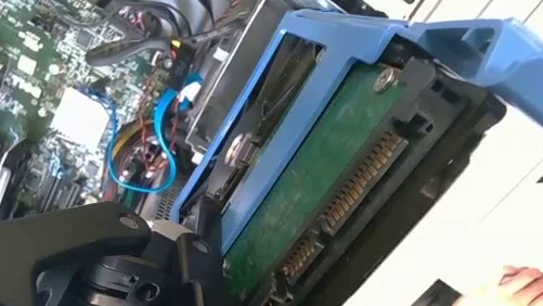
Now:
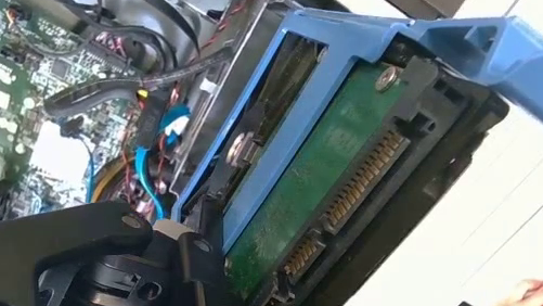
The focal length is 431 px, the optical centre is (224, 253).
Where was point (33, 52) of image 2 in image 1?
[60, 22]
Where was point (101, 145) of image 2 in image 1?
[117, 112]
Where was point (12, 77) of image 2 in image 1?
[39, 45]
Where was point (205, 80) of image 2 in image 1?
[218, 49]
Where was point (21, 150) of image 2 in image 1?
[43, 114]
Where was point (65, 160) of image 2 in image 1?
[84, 123]
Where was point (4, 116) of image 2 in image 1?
[30, 81]
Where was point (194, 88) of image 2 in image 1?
[207, 58]
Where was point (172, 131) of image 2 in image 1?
[185, 98]
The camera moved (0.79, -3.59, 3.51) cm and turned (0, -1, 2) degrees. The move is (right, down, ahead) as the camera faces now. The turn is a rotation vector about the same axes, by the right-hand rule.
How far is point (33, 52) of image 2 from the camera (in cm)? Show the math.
Match in image 1: (60, 22)
Lens distortion: small
Corrected for the turn = (60, 22) rotated by (0, 1, -2) degrees = (61, 29)
Parallax in x = 61 - 33 = 28 px
Pixels from centre = 61 - 224 = -163 px
Depth = (focal length * move right - pixels from centre * move ahead) / parallax = (431 * 0.79 - (-163) * 3.51) / 28 = (340.49 - (-572.13)) / 28 = 912.62 / 28 = 32.6 cm
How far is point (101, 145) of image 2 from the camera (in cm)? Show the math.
Match in image 1: (117, 112)
Lens distortion: small
Corrected for the turn = (117, 112) rotated by (0, 1, -2) degrees = (120, 116)
Parallax in y = 116 - 145 = -29 px
Pixels from centre = 116 - 253 = -137 px
Depth = (focal length * move down - pixels from centre * move ahead) / parallax = (431 * (-3.59) - (-137) * 3.51) / (-29) = (-1547.29 - (-480.87)) / (-29) = -1066.42 / (-29) = 36.8 cm
